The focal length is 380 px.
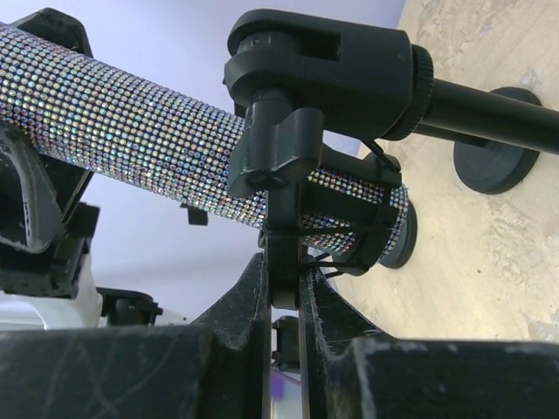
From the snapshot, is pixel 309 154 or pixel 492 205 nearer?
pixel 309 154

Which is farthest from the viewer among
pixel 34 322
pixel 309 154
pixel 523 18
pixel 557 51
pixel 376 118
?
pixel 34 322

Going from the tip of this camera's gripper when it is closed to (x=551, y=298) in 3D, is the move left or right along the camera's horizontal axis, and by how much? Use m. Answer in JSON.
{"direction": "right", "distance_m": 0.226}

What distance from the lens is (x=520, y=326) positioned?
334mm

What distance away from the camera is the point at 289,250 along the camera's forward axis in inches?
4.76

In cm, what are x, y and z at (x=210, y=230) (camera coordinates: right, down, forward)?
(-15.3, 4.6, 85.7)

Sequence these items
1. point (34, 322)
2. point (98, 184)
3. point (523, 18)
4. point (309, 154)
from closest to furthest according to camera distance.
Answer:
point (309, 154) < point (523, 18) < point (98, 184) < point (34, 322)

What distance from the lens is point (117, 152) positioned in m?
0.143

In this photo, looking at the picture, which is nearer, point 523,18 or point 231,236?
point 523,18

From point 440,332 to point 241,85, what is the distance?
42.5 cm

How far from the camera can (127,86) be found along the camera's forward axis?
0.144 m

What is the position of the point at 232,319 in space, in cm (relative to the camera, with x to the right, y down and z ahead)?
(-1.0, 2.4, 8.2)

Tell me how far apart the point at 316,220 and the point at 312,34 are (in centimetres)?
6.5

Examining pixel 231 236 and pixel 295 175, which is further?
pixel 231 236

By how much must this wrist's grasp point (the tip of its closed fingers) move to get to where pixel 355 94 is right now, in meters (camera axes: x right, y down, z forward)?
(0.021, -0.063, -0.034)

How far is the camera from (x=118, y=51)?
2.201ft

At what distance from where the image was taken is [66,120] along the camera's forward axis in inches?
5.45

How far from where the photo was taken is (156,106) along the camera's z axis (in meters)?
0.144

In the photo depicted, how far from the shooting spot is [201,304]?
3.092 feet

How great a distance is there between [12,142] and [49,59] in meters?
0.033

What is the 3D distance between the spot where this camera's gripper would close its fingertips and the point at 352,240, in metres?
0.032

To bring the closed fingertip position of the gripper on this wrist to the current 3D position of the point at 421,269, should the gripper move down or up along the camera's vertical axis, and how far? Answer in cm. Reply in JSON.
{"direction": "down", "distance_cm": 5.1}

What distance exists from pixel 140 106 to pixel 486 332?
0.383 m

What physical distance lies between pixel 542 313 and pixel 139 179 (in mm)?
341

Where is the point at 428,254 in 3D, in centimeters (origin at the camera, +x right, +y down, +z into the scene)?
(19.3, 5.8, 48.4)

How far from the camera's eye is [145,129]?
14.1 centimetres
